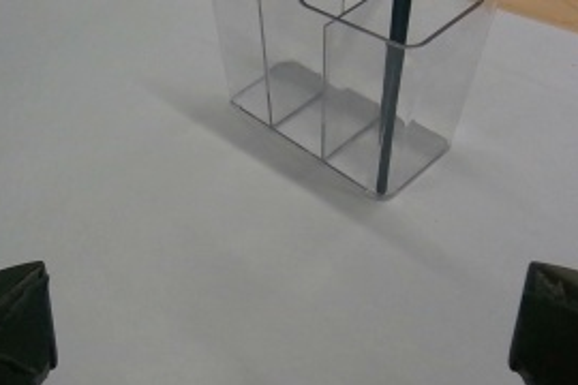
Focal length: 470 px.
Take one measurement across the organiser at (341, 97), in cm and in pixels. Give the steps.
Physical size ≈ 13.1 cm
Opposite edges: (232, 99), (463, 99)
Apparent size = 463 − 232 = 231 px
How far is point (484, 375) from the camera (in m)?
0.184
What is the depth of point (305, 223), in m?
0.237
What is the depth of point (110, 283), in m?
0.232
